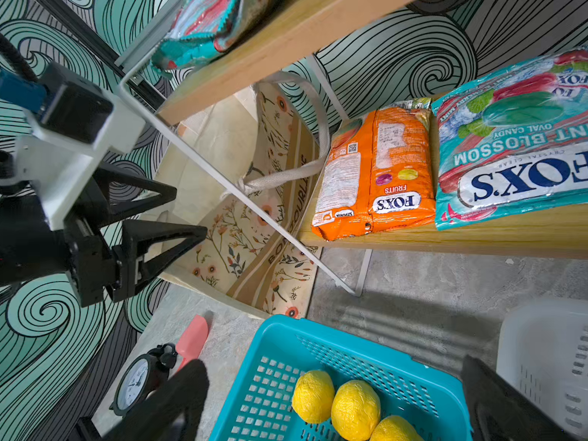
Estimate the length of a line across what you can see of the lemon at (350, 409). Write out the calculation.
Actual size: about 5.4 cm
Endpoints: (331, 407), (380, 414)
Apparent size = sqrt((380 - 331)^2 + (414 - 407)^2) = 49 px
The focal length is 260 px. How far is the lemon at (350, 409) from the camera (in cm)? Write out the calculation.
Depth = focal length * actual size / apparent size = 260 * 5.4 / 49 = 28.7 cm
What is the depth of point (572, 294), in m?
0.279
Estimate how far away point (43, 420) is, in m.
0.577
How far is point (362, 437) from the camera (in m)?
0.278
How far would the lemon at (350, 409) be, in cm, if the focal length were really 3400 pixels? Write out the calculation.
Depth = focal length * actual size / apparent size = 3400 * 5.4 / 49 = 374.7 cm
